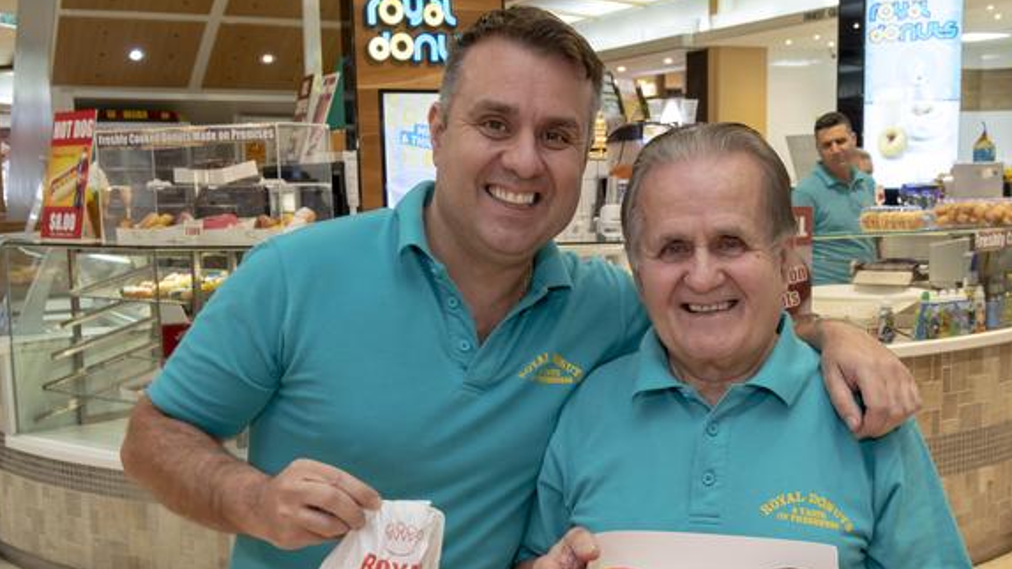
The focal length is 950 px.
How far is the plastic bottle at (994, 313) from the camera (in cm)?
464.5
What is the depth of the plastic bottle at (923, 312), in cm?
436.7
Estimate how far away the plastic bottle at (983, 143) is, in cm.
747.9
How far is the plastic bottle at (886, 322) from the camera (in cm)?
434.0
